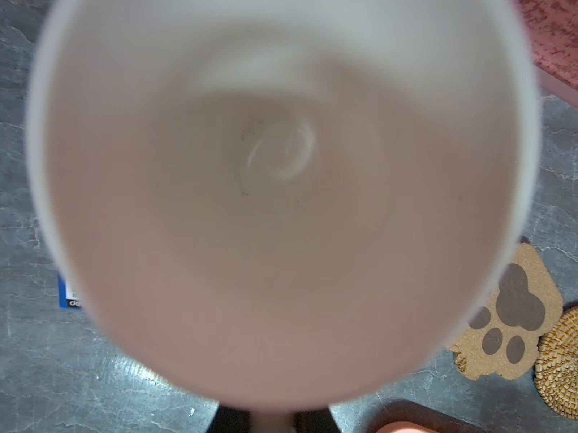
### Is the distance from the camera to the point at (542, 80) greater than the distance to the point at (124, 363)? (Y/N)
Y.

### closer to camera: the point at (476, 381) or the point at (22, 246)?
The point at (22, 246).

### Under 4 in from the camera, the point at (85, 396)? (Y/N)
N.

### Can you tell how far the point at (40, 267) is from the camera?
6.8 in.

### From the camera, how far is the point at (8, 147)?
6.5 in.

